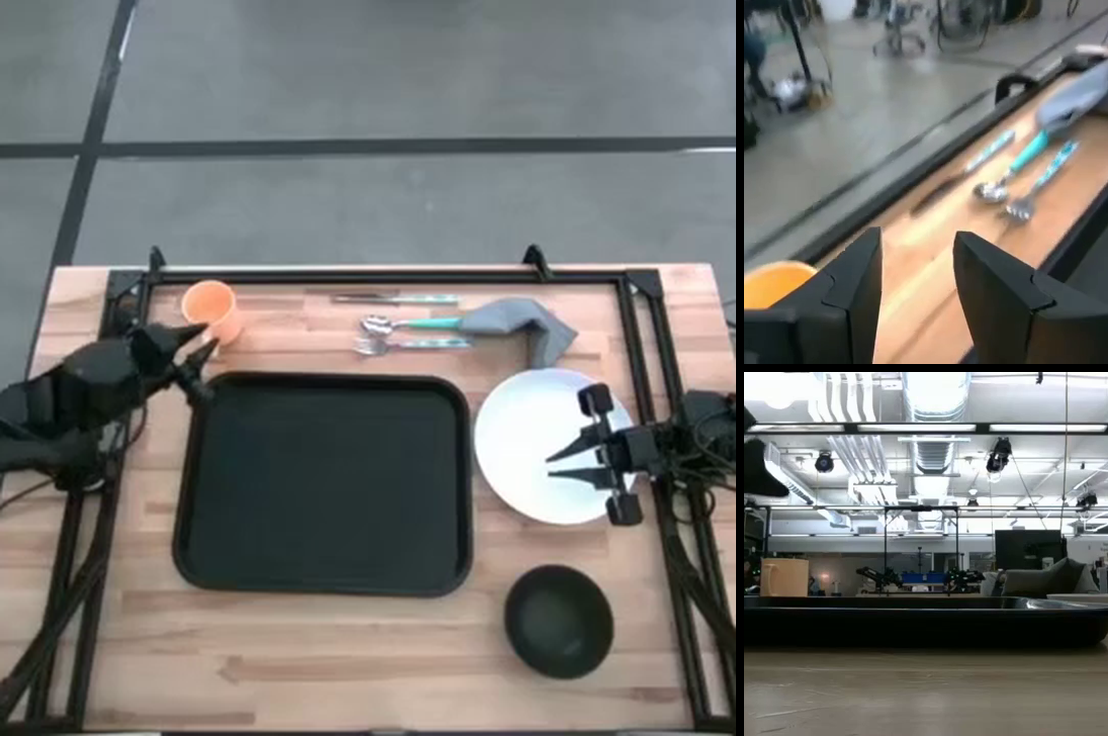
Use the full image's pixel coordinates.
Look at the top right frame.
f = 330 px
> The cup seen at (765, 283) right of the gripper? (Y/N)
N
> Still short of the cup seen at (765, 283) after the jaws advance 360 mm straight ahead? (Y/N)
N
